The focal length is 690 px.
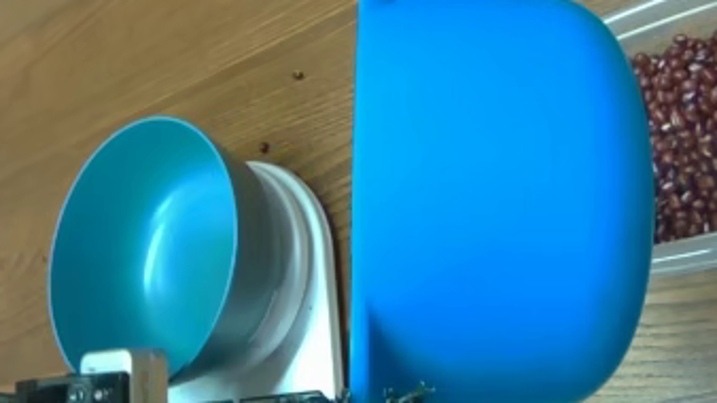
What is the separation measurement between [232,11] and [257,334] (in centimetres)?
27.9

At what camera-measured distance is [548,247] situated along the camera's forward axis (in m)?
0.090

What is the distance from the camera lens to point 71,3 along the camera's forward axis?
0.702m

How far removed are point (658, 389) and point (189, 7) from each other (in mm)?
469

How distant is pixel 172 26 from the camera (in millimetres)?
600

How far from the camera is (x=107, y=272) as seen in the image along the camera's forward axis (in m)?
0.471

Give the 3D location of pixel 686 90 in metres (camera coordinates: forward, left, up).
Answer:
(0.305, -0.148, 0.050)

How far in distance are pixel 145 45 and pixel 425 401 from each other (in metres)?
0.582

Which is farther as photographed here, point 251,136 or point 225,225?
point 251,136

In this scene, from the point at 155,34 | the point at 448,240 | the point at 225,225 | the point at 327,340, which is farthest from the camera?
the point at 155,34

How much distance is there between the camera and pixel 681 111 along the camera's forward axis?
0.998 ft

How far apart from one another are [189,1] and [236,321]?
33.1 centimetres

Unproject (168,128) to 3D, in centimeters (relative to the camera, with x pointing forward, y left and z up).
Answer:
(42.1, 11.5, 4.5)

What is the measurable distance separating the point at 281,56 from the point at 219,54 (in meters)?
0.068

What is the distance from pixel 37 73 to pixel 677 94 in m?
0.626

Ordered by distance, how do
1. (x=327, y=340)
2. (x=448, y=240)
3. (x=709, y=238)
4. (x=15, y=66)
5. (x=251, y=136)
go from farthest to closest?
(x=15, y=66) > (x=251, y=136) > (x=327, y=340) > (x=709, y=238) > (x=448, y=240)

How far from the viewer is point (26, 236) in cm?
65.9

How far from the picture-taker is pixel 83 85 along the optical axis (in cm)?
65.7

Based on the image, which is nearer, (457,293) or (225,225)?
(457,293)

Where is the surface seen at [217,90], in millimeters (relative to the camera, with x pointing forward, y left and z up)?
(551, 112, 89)

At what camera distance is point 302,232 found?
432 mm

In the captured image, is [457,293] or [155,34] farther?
[155,34]

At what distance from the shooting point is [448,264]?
0.089 metres
